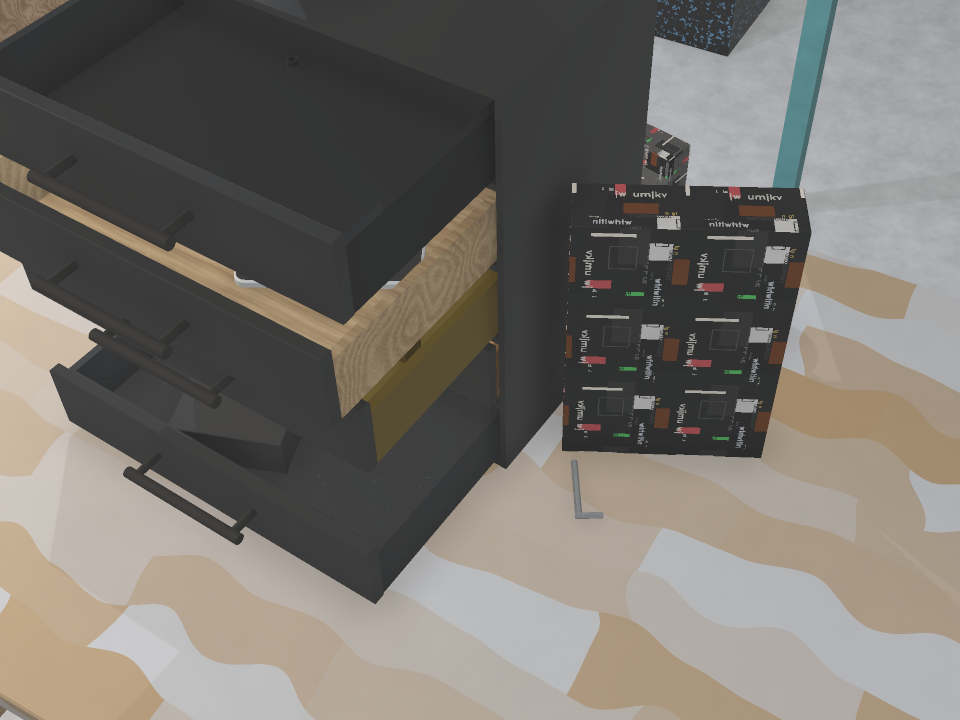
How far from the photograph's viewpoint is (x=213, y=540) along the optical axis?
3.790ft

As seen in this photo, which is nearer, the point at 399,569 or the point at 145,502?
the point at 399,569

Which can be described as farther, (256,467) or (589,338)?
(256,467)

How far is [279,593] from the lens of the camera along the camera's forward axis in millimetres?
1115

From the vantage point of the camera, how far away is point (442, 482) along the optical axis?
111.6 cm

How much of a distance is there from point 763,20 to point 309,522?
2.700 meters

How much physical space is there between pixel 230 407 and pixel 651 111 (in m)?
2.143

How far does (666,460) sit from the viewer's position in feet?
3.958

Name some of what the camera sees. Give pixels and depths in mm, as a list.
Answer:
- box (678, 315): 1073 mm

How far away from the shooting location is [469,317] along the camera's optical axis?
3.359 ft

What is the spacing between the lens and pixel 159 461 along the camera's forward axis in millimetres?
1177

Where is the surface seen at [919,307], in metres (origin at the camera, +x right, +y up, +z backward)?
(0.463, 0.055, -1.338)

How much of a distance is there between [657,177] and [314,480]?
0.457 metres

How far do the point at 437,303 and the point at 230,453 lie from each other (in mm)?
327

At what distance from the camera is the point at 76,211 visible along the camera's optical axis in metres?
1.071

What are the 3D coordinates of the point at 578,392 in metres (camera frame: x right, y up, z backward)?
(0.089, -0.030, -1.153)

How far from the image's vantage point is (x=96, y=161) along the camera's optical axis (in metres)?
0.910

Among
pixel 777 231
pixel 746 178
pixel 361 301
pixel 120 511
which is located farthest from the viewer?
pixel 746 178
